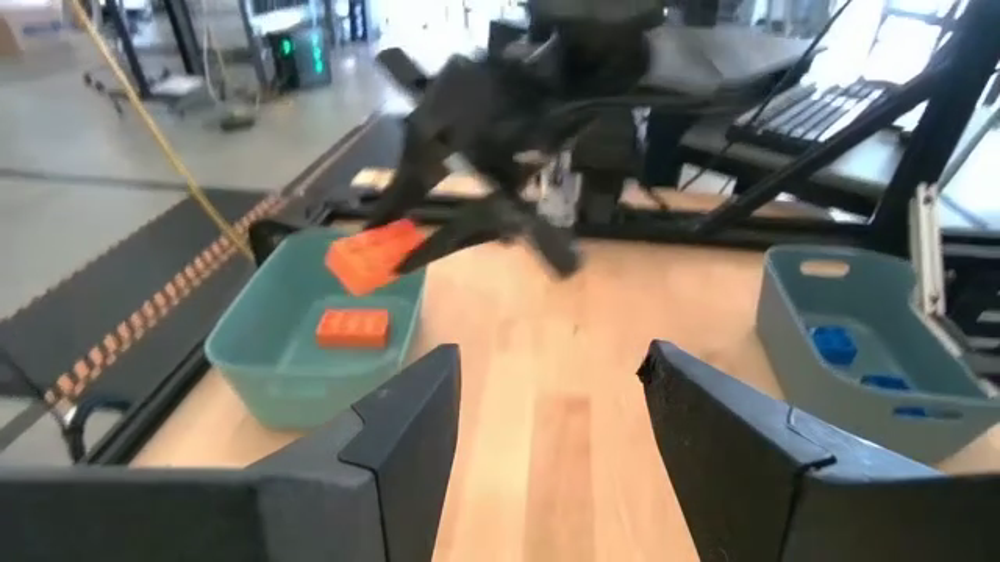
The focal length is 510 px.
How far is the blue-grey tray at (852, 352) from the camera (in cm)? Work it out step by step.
Real span ~ 21.9 cm
Opposite edges: (791, 245), (932, 461)
Apparent span = sqrt((932 - 791)**2 + (461 - 245)**2) = 258 px
Depth = focal length * real span / apparent span = 510 * 21.9 / 258 = 43.3 cm
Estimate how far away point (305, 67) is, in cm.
458.1
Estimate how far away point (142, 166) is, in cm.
307.0
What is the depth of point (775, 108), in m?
0.868
